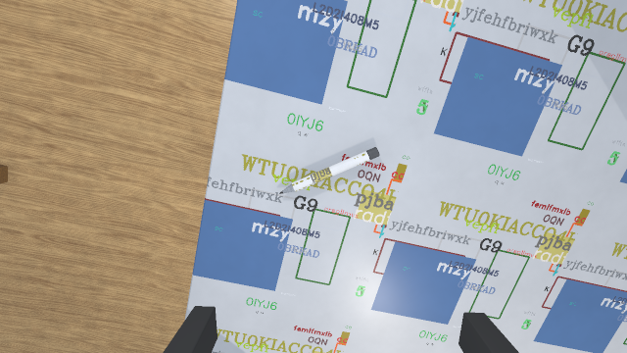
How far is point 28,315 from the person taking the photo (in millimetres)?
1473

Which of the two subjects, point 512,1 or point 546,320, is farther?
point 546,320

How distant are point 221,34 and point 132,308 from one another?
1.393m

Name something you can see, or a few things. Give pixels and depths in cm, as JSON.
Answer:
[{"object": "marker", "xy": [332, 171], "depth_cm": 37.4}]

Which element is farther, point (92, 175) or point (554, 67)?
point (92, 175)

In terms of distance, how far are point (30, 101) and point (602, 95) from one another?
1.763 m

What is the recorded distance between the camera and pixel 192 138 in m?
1.266

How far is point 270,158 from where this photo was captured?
1.248 feet

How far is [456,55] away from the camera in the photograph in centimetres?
35.4

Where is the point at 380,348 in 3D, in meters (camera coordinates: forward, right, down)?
(0.468, 0.108, 0.277)

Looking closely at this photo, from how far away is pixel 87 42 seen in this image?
115.4 centimetres

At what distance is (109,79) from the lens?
46.95 inches

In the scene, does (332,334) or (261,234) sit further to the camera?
(332,334)

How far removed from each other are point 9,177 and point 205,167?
33.95 inches

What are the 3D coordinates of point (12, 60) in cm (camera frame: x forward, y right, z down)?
(116.2, -120.4, -46.4)

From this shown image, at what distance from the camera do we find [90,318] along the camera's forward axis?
1490mm

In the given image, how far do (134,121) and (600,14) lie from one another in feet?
4.657

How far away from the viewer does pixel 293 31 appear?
13.44 inches
